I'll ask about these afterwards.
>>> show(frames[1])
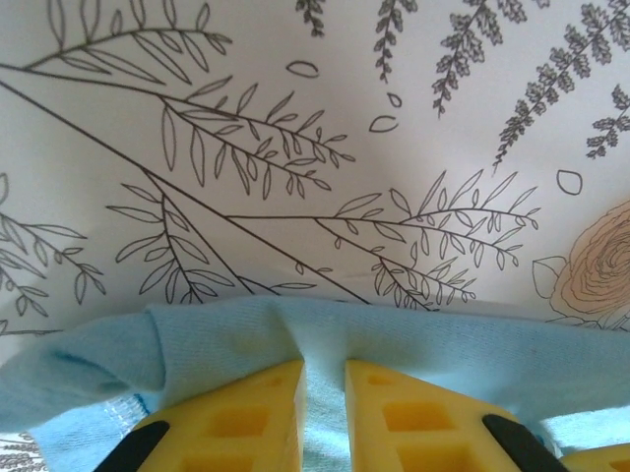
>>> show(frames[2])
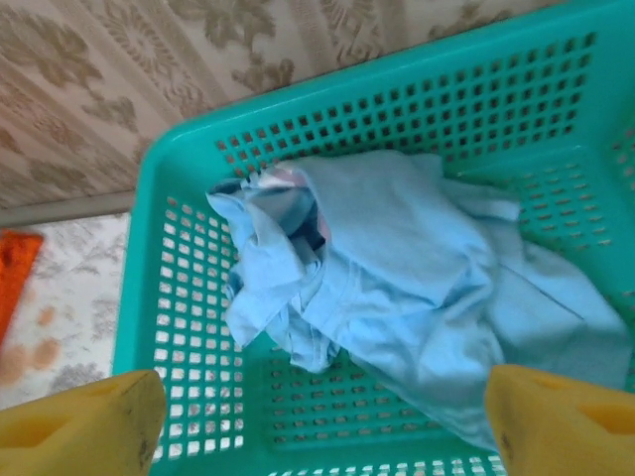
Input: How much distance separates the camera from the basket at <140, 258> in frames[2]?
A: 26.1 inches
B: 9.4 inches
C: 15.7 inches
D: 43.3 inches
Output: B
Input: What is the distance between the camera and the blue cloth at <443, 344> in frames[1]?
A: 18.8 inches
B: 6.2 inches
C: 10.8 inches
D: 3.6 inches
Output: D
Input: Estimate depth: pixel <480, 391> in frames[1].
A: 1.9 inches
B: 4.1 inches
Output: B
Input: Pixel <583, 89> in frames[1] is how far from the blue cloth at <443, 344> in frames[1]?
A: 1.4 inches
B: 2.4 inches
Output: B
